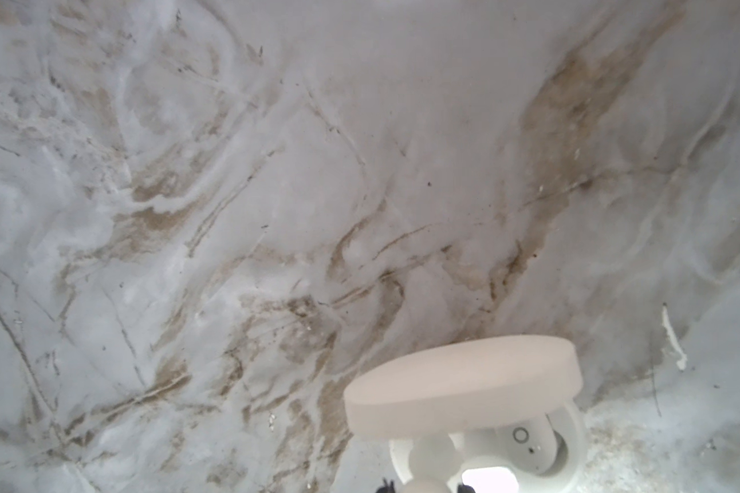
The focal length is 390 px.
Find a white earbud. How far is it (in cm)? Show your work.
Position in the image: (528, 440)
Edges: (506, 455), (557, 439)
Apparent size = √((557 − 506)² + (455 − 439)²) = 53 px
True size ≈ 1.5 cm
Depth = focal length × true size / apparent size = 390 × 1.5 / 53 = 11.0 cm
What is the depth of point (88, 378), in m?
0.173
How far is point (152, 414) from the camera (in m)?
0.166
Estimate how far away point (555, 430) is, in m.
0.107
